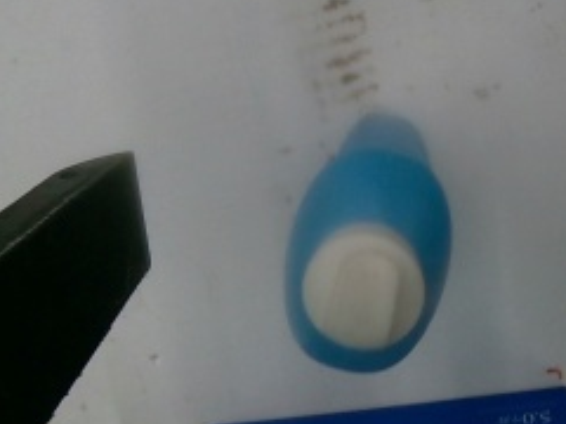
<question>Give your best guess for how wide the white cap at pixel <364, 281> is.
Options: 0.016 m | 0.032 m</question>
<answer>0.032 m</answer>
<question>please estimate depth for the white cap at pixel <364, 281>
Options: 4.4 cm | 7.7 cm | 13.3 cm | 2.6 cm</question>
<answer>13.3 cm</answer>
